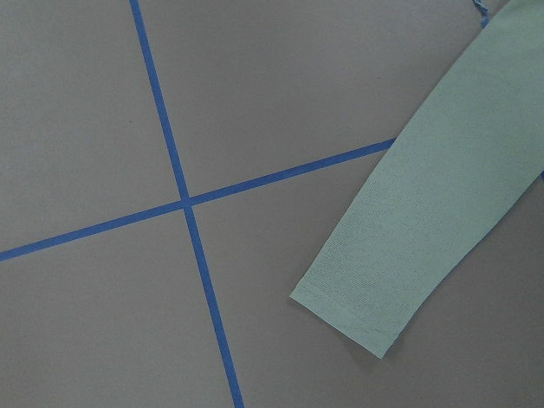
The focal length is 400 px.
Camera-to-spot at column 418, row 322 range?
43.3 centimeters

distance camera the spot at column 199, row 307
44.3 centimeters

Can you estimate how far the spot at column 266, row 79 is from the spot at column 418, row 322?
32.4 centimeters

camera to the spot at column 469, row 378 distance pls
42.3 centimeters

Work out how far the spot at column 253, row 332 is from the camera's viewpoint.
43.8 centimeters

